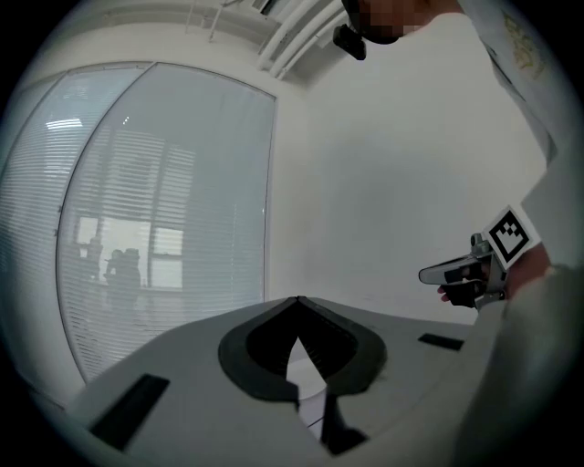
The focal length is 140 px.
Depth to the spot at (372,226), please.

Looking through the camera, the spot at (372,226) is about 0.540 meters away.

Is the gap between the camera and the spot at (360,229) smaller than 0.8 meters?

yes

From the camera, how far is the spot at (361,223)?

In camera coordinates, the spot at (361,223) has a depth of 0.584 meters.

